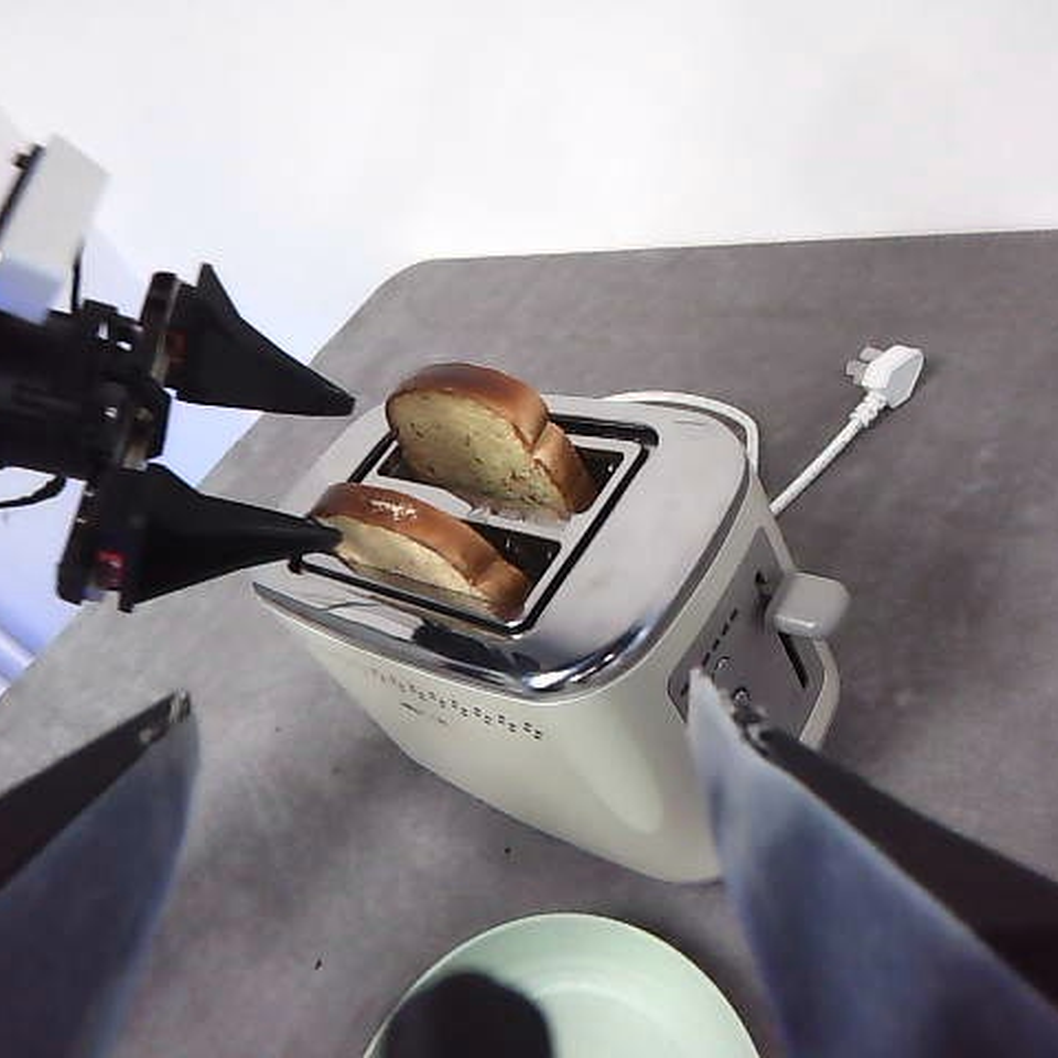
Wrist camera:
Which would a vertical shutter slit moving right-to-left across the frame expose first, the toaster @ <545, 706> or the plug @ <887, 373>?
the plug
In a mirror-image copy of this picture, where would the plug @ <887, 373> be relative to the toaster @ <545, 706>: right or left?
left
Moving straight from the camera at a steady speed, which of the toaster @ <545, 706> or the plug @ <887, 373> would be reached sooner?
the toaster
